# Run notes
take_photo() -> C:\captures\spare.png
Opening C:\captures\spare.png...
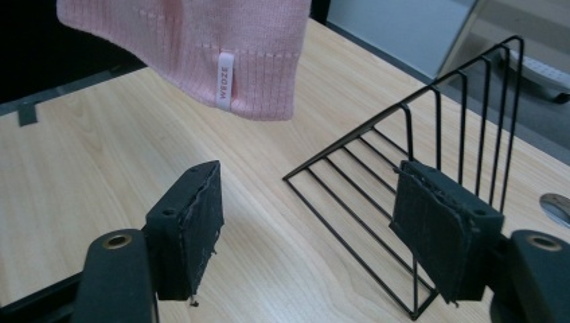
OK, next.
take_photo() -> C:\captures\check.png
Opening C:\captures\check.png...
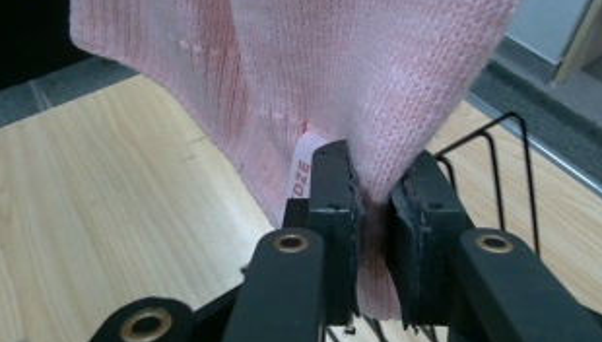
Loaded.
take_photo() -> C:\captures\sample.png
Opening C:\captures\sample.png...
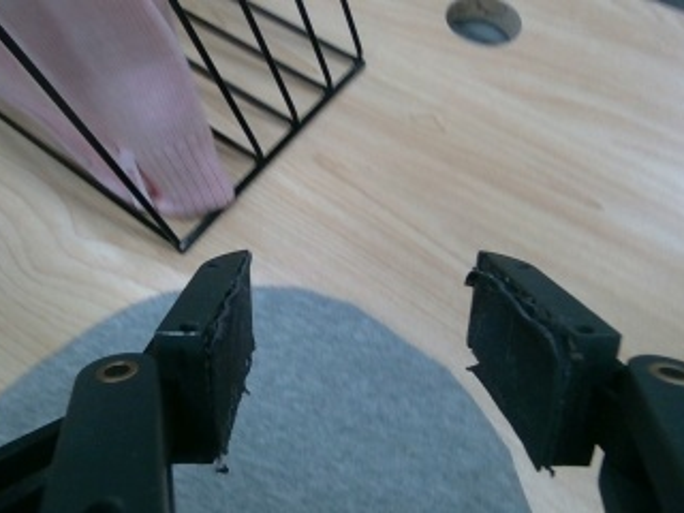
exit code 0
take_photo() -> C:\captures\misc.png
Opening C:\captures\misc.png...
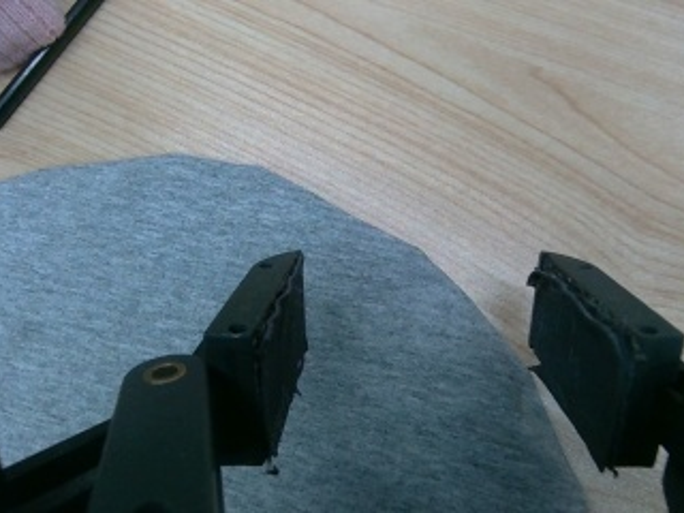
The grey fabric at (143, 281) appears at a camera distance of one hundred twenty-five millimetres.
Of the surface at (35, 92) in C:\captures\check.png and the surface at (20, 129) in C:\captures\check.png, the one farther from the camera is the surface at (35, 92) in C:\captures\check.png.
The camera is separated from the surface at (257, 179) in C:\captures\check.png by one hundred sixty-five millimetres.
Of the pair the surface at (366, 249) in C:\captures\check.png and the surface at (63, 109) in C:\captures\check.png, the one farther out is the surface at (63, 109) in C:\captures\check.png.
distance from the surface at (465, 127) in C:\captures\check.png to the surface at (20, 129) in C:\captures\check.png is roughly five hundred millimetres
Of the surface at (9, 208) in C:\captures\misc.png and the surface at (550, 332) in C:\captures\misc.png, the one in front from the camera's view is the surface at (550, 332) in C:\captures\misc.png.
